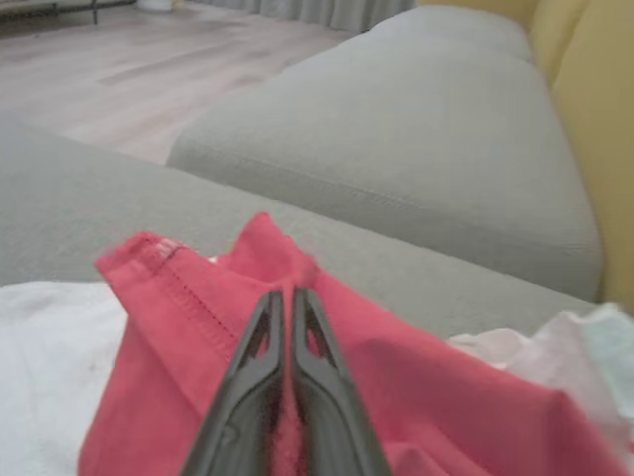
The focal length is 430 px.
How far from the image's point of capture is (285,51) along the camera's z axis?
2636 mm

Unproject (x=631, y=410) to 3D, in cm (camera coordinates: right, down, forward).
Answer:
(11.0, 6.0, 15.2)

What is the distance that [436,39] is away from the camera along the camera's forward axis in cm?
125.2

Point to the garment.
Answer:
[465,444]

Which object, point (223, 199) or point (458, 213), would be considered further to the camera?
point (458, 213)

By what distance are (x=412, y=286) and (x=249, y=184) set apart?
0.963 ft

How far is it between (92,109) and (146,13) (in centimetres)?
198.1

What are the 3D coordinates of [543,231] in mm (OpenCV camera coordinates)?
(245, -7, 485)

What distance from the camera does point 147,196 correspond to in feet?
1.114

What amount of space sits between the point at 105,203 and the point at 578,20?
1.449 meters

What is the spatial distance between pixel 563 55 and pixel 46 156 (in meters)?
1.425

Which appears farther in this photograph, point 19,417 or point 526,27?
point 526,27

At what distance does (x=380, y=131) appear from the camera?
1.903ft

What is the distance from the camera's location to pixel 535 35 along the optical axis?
1852 millimetres

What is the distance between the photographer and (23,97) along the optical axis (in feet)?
4.789

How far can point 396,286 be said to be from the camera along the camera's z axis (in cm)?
28.9

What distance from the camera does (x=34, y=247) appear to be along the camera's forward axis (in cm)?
25.7

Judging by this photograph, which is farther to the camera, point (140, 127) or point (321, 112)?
point (140, 127)
